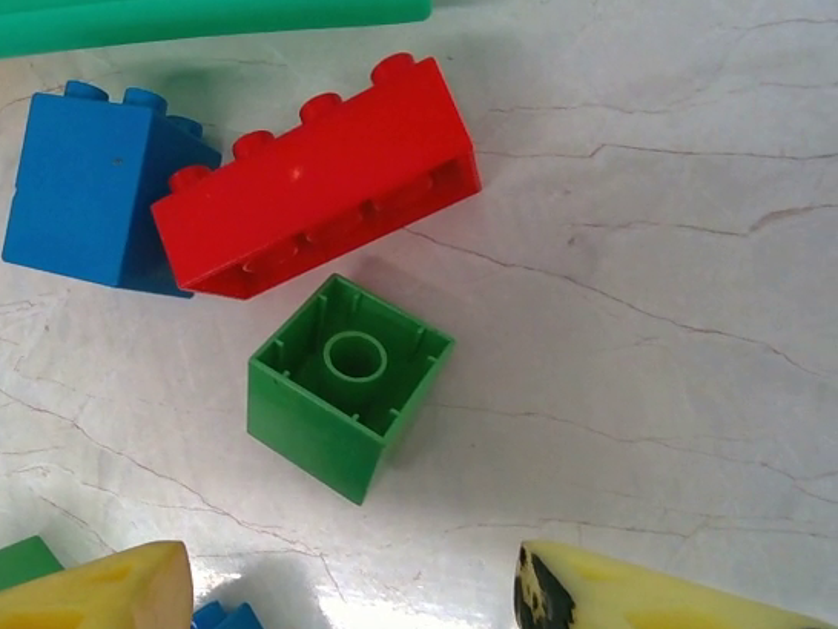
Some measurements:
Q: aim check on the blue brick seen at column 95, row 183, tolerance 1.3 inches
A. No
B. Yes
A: A.
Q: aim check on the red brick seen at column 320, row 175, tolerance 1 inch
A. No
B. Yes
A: A.
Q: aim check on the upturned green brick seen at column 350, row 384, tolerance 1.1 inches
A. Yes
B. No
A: A.
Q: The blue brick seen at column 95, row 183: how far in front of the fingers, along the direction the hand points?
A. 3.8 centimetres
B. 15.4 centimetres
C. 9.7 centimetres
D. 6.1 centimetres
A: D.
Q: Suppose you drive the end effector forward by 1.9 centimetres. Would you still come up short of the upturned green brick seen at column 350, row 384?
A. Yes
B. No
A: A.
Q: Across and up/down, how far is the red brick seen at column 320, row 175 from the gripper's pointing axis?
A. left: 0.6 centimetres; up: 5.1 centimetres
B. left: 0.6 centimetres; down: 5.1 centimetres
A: A.
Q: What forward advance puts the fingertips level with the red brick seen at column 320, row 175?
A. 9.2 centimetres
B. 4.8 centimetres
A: B.
